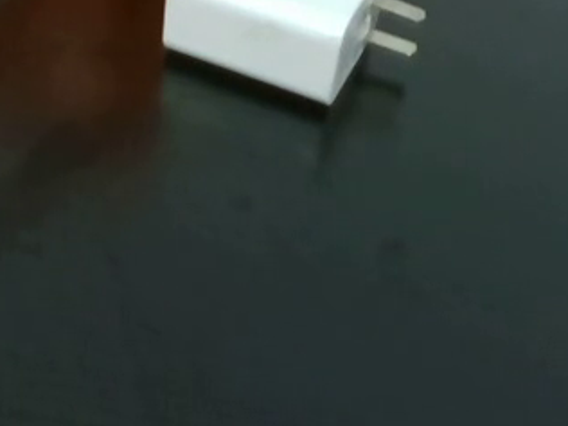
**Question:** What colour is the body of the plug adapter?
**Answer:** The body of the plug adapter is white.

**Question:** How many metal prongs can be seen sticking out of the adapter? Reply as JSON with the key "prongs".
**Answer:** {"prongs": 2}

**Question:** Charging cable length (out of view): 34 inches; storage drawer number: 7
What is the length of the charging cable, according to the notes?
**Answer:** 34 inches

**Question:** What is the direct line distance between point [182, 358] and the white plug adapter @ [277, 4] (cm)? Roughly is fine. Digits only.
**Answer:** 11

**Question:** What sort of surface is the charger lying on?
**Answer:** A dark, smooth surface, like a tabletop

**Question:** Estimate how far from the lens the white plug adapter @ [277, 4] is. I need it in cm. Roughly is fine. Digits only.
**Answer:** 30

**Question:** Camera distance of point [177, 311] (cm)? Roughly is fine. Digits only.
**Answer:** 25

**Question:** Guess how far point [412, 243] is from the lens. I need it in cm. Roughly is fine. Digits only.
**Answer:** 28

